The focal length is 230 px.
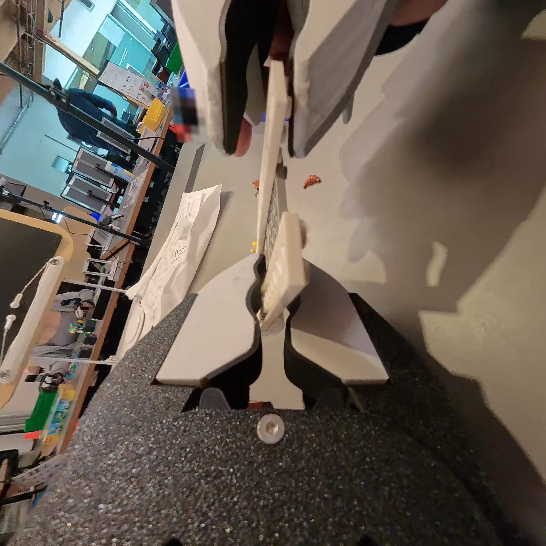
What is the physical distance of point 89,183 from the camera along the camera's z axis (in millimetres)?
2129

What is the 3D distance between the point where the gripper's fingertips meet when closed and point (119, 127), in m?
3.141

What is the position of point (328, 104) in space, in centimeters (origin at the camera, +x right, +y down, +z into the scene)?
(1.6, -4.8, 6.5)

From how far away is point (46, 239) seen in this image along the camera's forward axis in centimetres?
42.7

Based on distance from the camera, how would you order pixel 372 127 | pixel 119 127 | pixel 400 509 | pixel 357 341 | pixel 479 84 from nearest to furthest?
pixel 400 509, pixel 357 341, pixel 479 84, pixel 372 127, pixel 119 127

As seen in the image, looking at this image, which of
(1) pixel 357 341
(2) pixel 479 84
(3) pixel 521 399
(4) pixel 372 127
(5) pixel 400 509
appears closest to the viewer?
(5) pixel 400 509

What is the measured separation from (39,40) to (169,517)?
8.585m

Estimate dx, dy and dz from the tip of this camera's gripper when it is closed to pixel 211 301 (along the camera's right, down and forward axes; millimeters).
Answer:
(-24, 21, -53)

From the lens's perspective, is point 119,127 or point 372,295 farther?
point 119,127

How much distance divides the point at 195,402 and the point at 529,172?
0.632 feet

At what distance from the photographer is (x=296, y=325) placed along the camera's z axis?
81 mm

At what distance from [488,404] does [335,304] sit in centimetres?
9.4

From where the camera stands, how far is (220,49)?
0.066 m

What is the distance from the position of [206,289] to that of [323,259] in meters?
0.128

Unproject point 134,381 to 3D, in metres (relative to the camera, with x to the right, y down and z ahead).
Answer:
(-0.038, 0.030, 0.063)

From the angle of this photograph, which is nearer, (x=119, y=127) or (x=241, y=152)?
(x=241, y=152)

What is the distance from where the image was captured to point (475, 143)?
146mm

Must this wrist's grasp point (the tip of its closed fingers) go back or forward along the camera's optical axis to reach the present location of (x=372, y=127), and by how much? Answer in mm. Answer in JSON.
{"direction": "forward", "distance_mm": 65}

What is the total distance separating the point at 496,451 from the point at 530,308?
0.218 feet

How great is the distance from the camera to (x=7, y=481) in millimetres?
2634

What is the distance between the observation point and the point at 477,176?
140mm

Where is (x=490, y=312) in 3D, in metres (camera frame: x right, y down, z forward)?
(0.111, 0.020, 0.117)

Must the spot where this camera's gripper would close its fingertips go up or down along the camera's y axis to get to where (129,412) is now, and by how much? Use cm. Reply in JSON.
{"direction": "down", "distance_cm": 4.4}

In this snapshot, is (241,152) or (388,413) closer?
(388,413)

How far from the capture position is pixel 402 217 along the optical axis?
0.164 metres

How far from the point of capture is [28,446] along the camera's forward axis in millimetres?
4525

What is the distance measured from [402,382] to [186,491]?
0.056m
